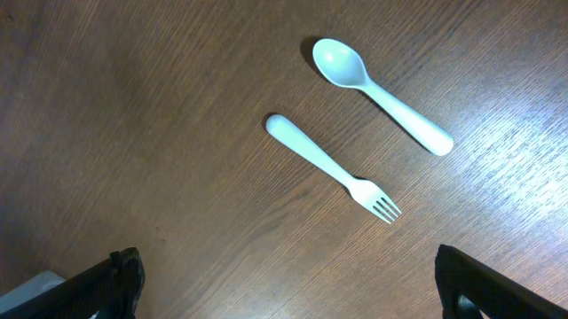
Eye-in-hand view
Side of the white fork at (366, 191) with respect to the end effector: left or right?

right

camera to the white fork distance pls

~29.2 centimeters

